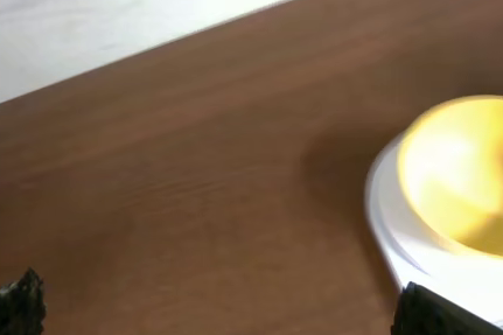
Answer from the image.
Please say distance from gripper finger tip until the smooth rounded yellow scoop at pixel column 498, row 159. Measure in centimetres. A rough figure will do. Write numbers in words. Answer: twenty-nine centimetres
